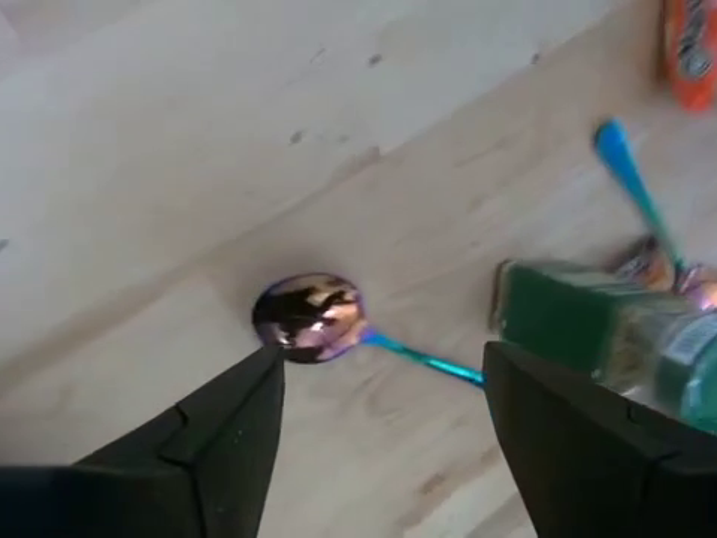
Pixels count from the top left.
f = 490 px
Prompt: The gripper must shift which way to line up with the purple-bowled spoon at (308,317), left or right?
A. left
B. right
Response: A.

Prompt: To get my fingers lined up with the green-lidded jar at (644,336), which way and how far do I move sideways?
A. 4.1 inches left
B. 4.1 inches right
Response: B.

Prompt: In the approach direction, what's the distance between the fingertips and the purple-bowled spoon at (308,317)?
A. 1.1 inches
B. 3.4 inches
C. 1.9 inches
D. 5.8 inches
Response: B.

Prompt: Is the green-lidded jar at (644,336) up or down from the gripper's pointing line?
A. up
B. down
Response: B.

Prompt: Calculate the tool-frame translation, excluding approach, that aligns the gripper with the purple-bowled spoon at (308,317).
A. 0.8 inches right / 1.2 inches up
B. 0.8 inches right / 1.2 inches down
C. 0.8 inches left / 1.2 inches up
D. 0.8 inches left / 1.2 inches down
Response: D.

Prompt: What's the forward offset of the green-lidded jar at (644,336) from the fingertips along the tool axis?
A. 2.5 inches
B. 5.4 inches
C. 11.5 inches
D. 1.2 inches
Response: A.

